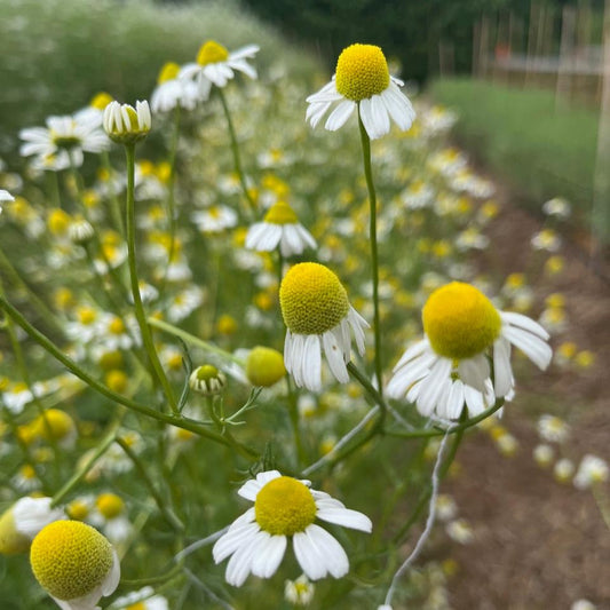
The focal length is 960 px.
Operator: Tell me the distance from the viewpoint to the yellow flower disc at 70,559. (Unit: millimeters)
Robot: about 111 mm
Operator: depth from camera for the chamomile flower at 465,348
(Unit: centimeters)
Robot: about 11.5 cm
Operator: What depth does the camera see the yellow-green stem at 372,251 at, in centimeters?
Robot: about 13.0 cm
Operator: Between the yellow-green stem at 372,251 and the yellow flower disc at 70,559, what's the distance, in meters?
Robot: about 0.055 m
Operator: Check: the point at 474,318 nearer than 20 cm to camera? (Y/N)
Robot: Y
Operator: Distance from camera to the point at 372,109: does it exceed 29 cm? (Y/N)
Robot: N
